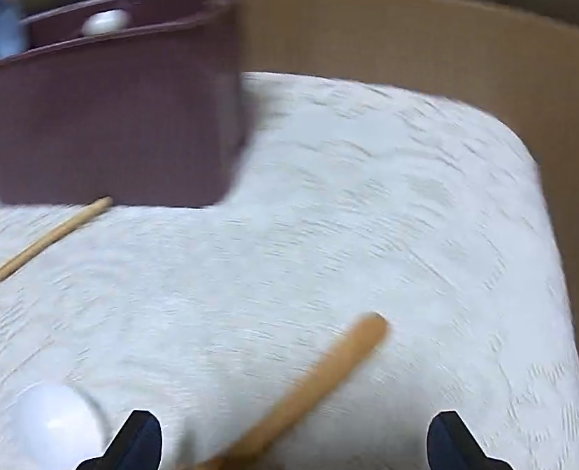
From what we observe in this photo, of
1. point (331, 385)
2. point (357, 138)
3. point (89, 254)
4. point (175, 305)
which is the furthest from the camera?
point (357, 138)

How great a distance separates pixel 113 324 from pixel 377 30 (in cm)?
25.3

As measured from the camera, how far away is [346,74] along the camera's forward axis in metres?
0.309

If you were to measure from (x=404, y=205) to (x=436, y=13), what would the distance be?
14.9cm

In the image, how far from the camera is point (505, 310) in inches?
6.98

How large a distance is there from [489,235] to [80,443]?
21.5 centimetres

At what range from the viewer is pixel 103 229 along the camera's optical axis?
22.5 cm

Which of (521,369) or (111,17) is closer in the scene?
(521,369)

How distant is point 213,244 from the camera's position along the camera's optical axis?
212 mm

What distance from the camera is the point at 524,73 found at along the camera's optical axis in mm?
270

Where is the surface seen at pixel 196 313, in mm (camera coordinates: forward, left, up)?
(183, 41, -34)

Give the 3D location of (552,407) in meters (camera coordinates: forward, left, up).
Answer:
(0.142, -0.108, -0.066)

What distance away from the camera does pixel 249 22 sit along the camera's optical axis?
0.965 ft

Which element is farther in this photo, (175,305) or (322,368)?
(175,305)

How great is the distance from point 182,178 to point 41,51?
3.97 inches

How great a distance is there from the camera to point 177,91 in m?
0.185

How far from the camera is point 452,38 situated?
0.883 ft

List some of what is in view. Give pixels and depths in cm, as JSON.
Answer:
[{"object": "long chopstick", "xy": [10, 266], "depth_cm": 20.6}, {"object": "purple utensil bin", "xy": [107, 120], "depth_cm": 19.6}, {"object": "wooden spoon", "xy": [303, 385], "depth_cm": 15.2}, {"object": "white spoon", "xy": [61, 423], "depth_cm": 14.6}]
